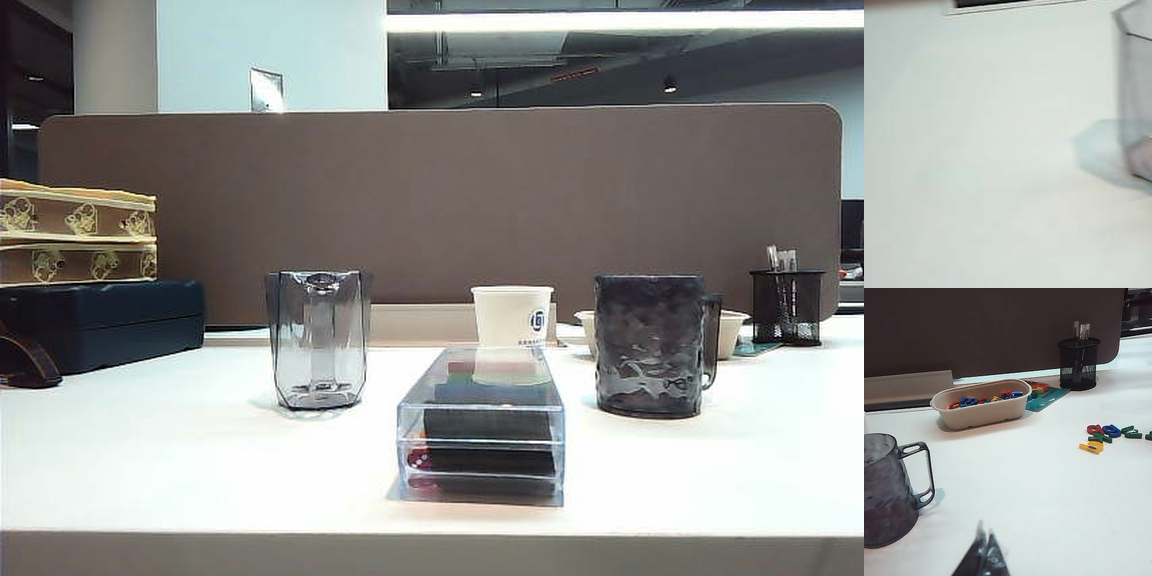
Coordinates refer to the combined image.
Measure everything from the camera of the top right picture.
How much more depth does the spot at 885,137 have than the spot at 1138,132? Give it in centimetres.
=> 8.7 centimeters
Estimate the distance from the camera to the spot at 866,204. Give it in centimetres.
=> 34.1 centimeters
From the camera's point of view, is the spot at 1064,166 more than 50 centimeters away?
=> no
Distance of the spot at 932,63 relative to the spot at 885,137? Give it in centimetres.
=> 11.9 centimeters
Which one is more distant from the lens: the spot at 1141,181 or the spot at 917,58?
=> the spot at 917,58
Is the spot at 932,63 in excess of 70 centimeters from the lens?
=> no
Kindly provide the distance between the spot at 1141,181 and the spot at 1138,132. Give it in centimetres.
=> 3.9 centimeters
